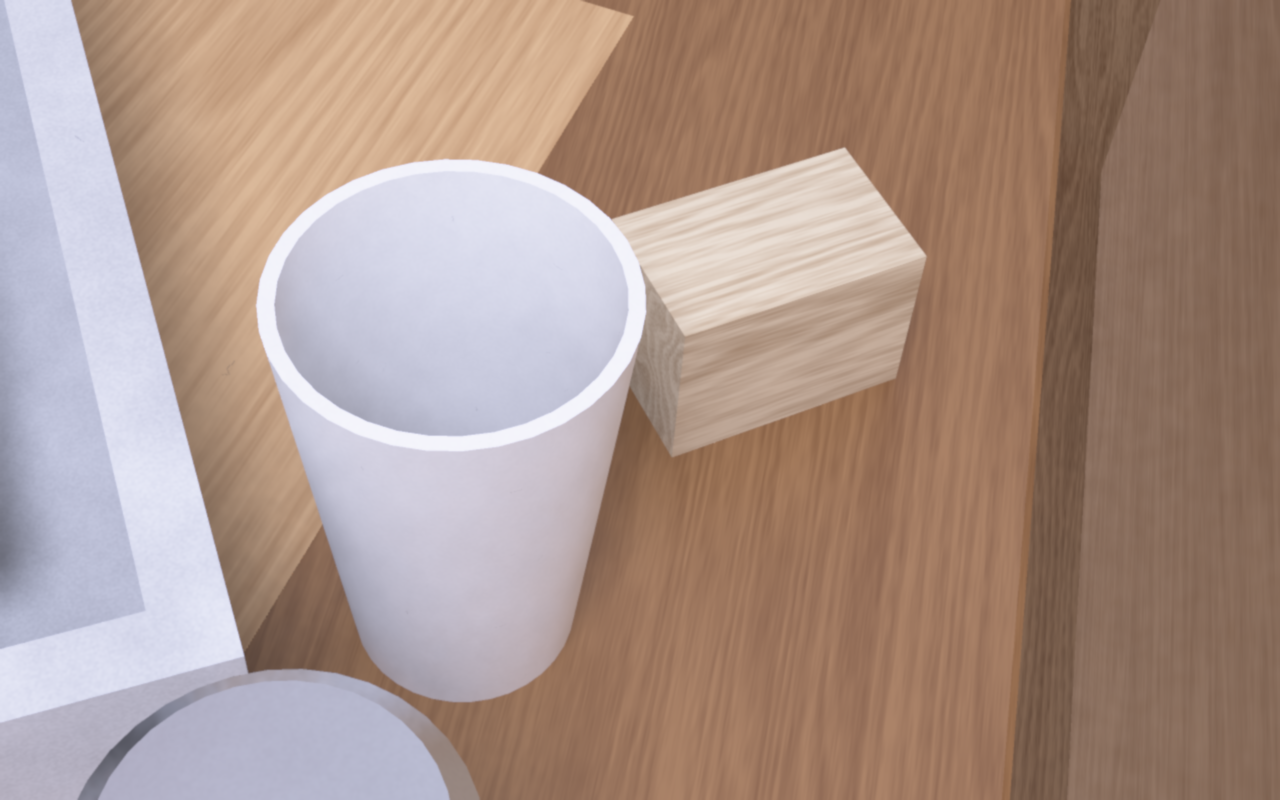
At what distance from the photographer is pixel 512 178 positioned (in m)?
0.35

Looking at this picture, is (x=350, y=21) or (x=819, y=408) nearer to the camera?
(x=819, y=408)

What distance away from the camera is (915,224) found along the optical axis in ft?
1.60

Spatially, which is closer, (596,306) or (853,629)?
(596,306)

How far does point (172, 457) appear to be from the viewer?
337 mm

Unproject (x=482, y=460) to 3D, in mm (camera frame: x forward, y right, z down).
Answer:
(311, -26, 10)

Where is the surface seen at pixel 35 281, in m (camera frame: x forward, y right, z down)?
(0.455, -0.147, -0.029)

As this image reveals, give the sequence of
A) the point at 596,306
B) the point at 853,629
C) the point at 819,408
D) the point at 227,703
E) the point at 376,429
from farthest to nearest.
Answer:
the point at 819,408, the point at 853,629, the point at 596,306, the point at 376,429, the point at 227,703

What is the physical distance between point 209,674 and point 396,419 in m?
0.09

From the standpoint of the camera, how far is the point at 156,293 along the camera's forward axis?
18.06 inches

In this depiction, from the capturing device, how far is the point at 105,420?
34.1 cm

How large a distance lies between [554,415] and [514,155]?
0.20 meters

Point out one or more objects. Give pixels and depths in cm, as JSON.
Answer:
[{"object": "block", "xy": [768, 298], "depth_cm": 41.0}]

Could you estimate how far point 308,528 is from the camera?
41.8cm

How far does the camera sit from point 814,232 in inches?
16.66

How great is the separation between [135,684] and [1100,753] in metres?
1.08

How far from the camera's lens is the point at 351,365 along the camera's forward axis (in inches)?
14.48

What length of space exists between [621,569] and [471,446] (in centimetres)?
11.5
